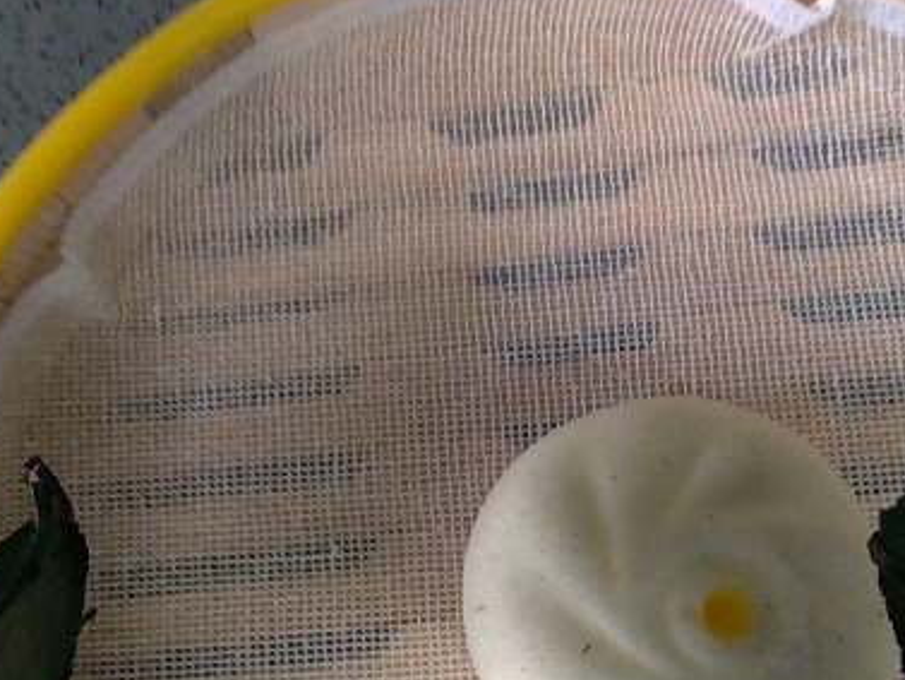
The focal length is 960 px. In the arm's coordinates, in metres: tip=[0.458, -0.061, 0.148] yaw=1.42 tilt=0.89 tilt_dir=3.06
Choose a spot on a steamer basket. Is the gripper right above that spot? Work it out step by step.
Steamer basket: pixel (778, 140)
Spot straight below the gripper: (466, 567)
Error right in the image ~ 0.053 m
Error up in the image ~ 0.071 m
Image right, in the arm's axes = (cos(yaw), sin(yaw)) = (cos(1.42), sin(1.42)) = (0.150, 0.989)
Image up, in the arm's axes = (-sin(yaw), cos(yaw)) = (-0.989, 0.150)
Move = error right * image right + error up * image up = 0.053 * (0.150, 0.989) + 0.071 * (-0.989, 0.150) = (-0.062, 0.063) m
Goal = tip + move = (0.458, -0.061) + (-0.062, 0.063) = (0.396, 0.002) m
Distance to move = sqrt((-0.062)**2 + 0.063**2) = 0.088 m
Lined up (within 0.02 m)? 0.088 >= 0.02, so no
